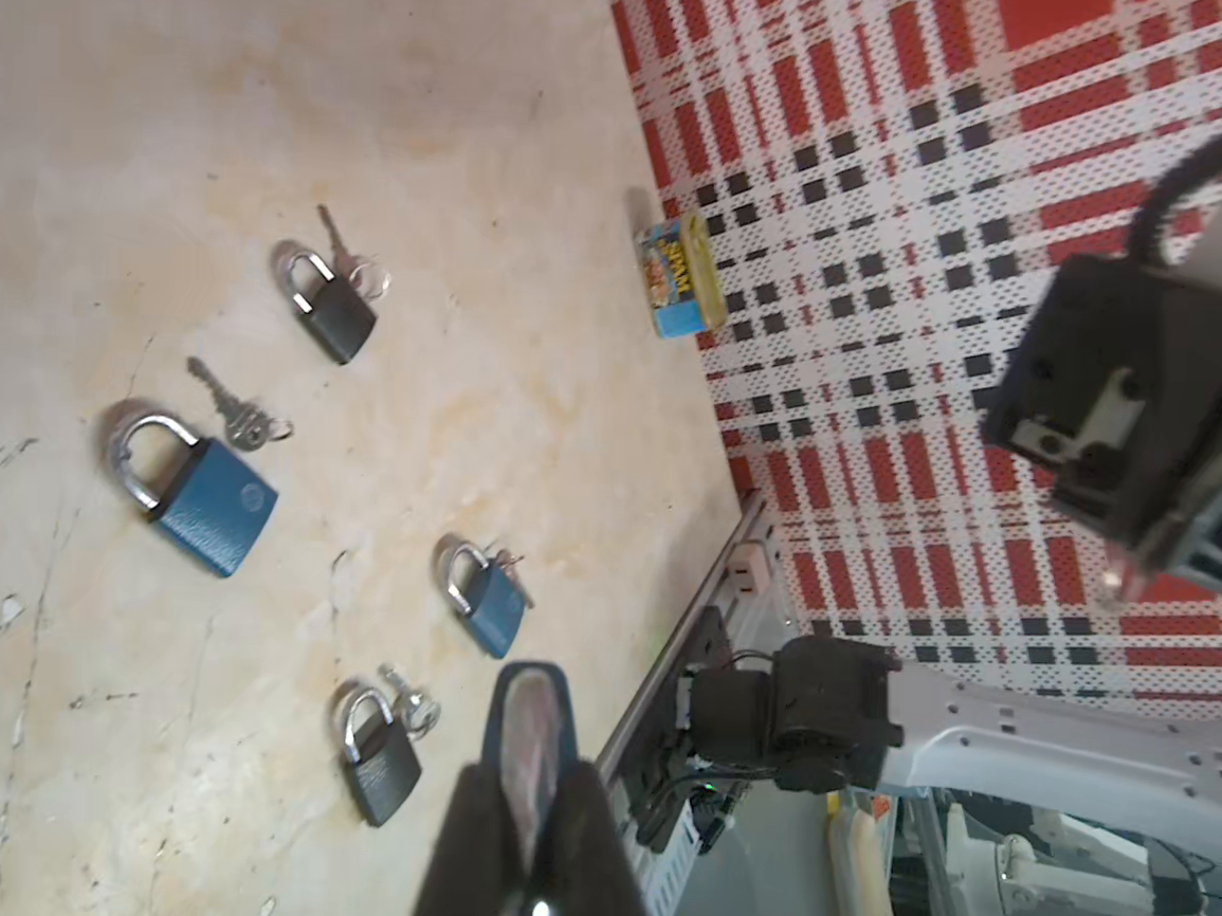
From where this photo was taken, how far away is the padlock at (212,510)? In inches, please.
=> Approx. 10.3 in
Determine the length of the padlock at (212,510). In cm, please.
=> Approx. 6.0 cm
